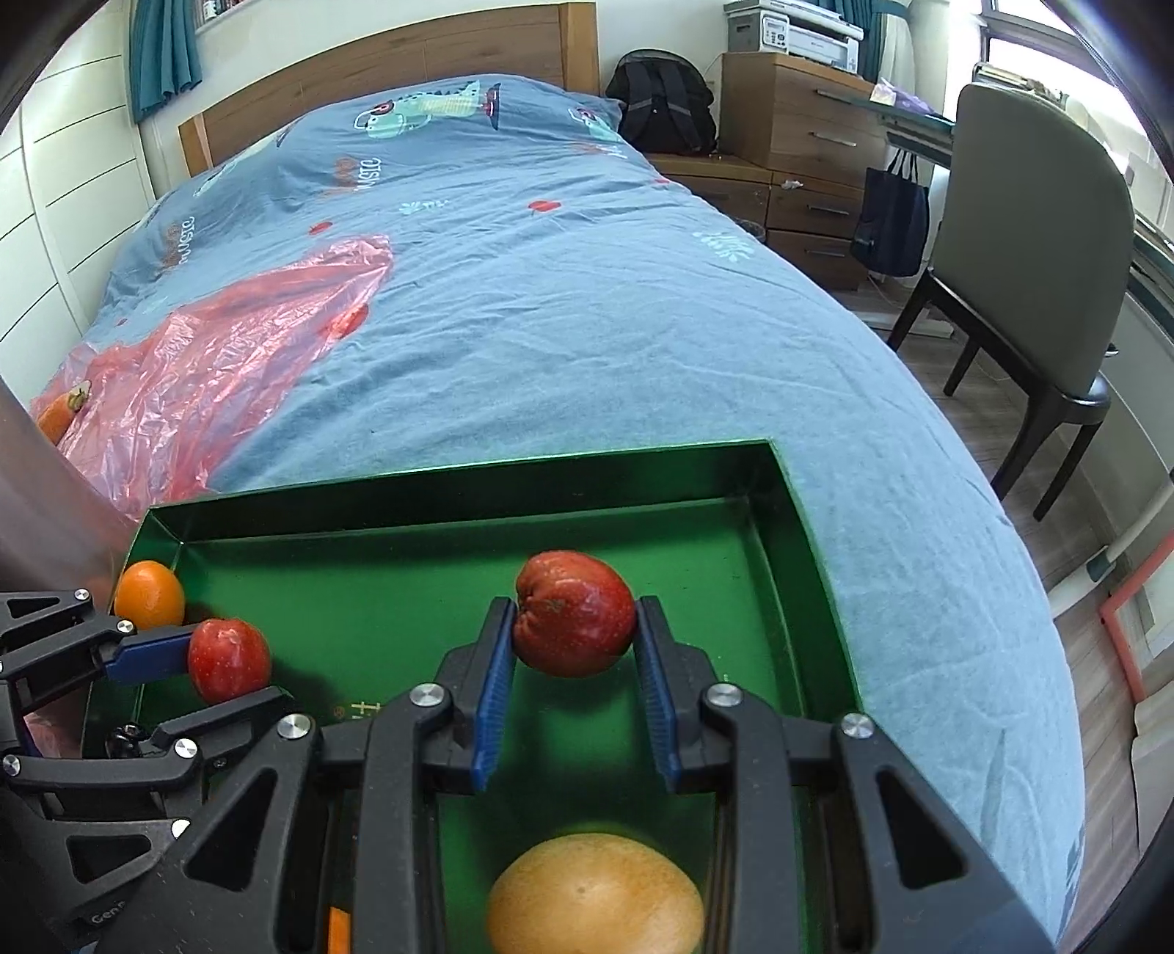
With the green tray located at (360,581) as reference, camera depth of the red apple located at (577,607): closer.
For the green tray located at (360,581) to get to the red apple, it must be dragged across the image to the right.
